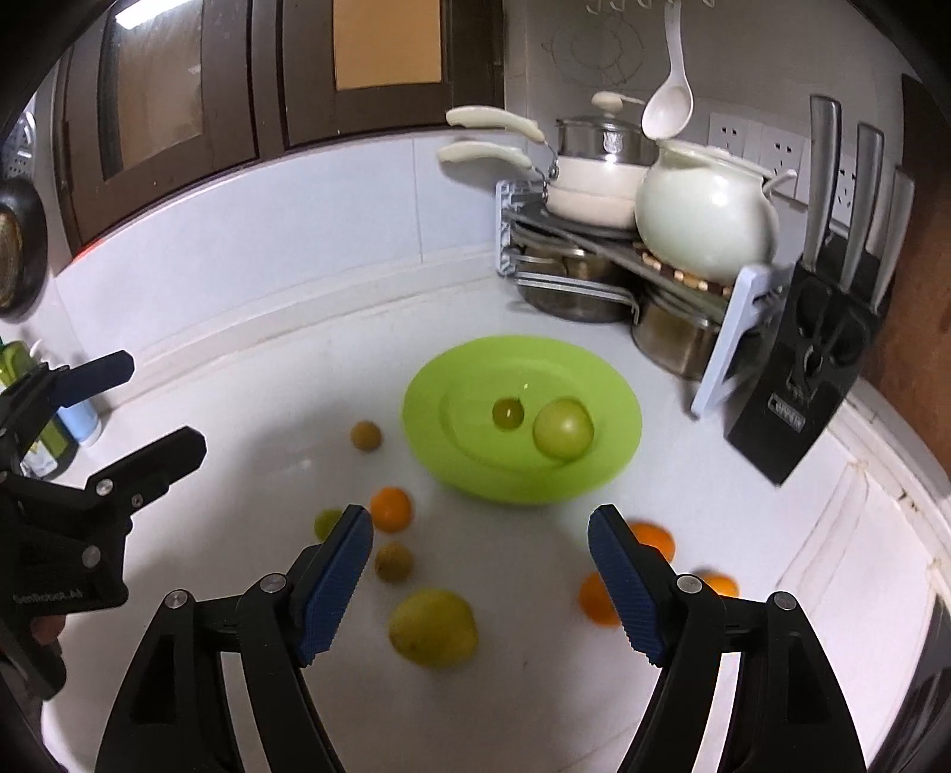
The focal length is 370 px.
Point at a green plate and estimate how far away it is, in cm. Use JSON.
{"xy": [428, 429], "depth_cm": 31.8}
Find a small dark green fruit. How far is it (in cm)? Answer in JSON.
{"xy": [509, 412], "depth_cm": 31.6}
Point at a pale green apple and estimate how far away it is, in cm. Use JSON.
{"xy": [563, 429], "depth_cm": 27.7}
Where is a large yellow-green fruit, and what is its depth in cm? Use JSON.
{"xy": [433, 626], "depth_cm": 16.7}
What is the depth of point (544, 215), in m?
0.44
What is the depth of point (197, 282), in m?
0.38
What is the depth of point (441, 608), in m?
0.18
